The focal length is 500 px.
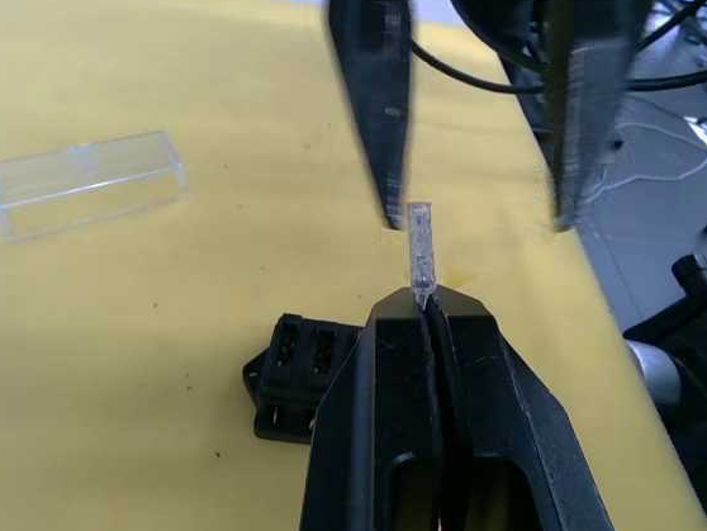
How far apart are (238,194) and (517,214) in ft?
0.569

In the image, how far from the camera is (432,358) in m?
0.069

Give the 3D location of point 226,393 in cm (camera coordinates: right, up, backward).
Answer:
(-5.1, -5.1, -20.1)

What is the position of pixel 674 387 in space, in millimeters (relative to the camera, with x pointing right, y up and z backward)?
(272, -103, -409)

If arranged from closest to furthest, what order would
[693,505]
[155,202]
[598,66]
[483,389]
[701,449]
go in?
[483,389], [598,66], [693,505], [155,202], [701,449]

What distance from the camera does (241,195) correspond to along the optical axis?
28.1 centimetres

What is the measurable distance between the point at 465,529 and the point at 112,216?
0.795ft

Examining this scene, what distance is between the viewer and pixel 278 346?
7.52 inches

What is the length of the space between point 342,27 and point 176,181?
8.16 inches

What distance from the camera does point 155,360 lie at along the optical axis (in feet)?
0.677

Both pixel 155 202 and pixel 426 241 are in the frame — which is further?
pixel 155 202

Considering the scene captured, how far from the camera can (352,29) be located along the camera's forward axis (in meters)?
0.094

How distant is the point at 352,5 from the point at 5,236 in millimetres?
219

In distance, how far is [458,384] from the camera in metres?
0.065

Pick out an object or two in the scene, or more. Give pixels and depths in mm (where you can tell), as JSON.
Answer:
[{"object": "clear cover", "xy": [80, 184]}, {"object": "small pale translucent fuse", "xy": [421, 245], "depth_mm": 93}]

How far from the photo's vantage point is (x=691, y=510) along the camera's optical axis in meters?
0.202

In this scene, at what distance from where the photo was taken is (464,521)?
63 mm

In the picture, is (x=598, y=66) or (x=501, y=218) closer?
(x=598, y=66)
